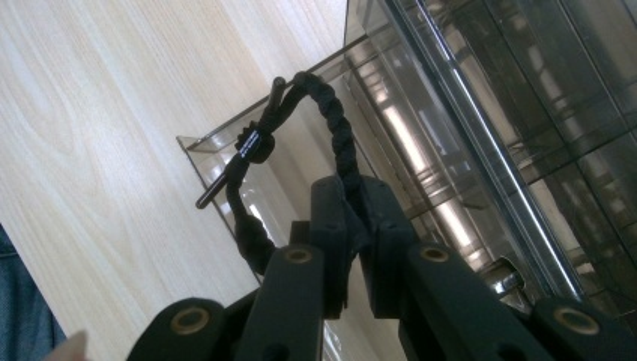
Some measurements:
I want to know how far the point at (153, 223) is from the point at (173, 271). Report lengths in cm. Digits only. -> 3.1
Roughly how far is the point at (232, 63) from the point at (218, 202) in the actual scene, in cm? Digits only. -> 8.2
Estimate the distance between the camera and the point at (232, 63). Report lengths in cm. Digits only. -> 19.2
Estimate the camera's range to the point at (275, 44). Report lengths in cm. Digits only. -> 19.0
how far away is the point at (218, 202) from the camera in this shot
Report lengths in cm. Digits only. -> 19.5
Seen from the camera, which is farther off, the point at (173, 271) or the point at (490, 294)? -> point at (173, 271)
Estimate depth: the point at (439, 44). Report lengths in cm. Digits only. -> 8.3
